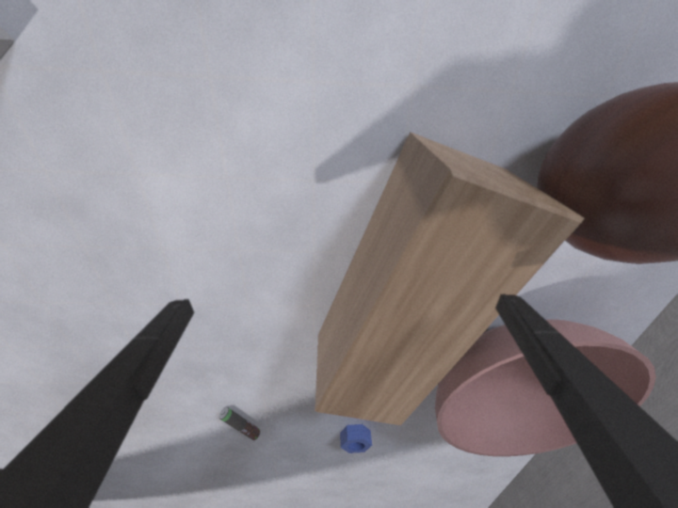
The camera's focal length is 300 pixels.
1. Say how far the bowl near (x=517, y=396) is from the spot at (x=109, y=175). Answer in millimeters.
Looks like 314 mm.
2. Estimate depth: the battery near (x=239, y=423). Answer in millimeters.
About 257 mm from the camera.
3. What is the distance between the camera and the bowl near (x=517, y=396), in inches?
The bowl near (x=517, y=396) sits about 9.5 in away.
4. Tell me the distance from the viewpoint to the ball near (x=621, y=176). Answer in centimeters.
I'd estimate 9.7 cm.
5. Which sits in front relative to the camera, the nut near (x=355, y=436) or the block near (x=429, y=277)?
That would be the block.
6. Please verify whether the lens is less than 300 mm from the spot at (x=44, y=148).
yes
